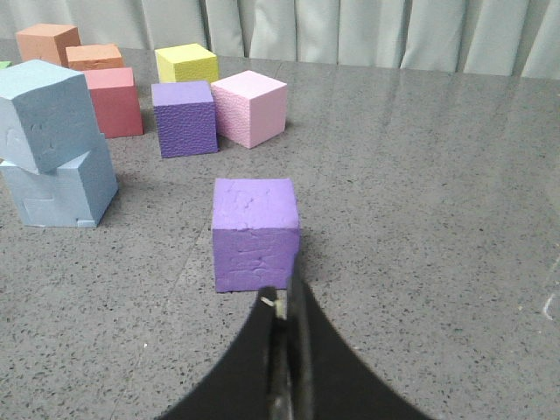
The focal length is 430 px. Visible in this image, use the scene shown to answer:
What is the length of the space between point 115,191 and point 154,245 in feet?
0.291

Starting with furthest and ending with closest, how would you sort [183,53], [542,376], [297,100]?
[297,100] → [183,53] → [542,376]

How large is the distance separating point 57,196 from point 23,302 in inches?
3.42

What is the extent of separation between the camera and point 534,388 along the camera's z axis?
0.255 m

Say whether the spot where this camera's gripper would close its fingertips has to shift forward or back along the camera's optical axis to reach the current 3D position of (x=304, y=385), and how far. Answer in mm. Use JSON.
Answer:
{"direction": "back", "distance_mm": 45}

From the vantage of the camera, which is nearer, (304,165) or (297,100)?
(304,165)

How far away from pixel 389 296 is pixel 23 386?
23.8 cm

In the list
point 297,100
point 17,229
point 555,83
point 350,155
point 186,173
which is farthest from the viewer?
point 555,83

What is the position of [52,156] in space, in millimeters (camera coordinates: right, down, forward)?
(-168, -33, 325)

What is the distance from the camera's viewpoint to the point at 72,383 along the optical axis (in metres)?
0.252

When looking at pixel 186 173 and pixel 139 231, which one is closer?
pixel 139 231

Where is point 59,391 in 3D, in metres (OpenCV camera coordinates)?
(-0.124, 0.109, 0.247)

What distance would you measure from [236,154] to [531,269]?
295 mm

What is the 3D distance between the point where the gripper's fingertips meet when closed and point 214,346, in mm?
174

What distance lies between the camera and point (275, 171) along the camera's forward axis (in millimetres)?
444

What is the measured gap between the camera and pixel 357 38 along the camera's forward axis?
0.697 meters

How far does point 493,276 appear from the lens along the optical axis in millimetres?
329

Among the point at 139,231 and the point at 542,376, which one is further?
the point at 139,231

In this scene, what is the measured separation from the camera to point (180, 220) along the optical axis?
1.234 ft

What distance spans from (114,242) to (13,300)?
79mm

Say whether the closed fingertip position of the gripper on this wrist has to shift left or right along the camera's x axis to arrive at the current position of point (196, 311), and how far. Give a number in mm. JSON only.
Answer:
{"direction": "left", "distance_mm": 58}

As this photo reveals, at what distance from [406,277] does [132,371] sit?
0.658 ft

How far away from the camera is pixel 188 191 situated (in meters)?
0.412

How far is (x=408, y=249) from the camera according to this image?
352mm

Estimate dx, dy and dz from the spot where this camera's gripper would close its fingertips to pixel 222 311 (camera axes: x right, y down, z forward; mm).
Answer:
(-40, 45, 180)

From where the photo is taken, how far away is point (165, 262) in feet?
1.095

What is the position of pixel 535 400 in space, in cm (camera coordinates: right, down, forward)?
(14.8, 11.5, 24.9)
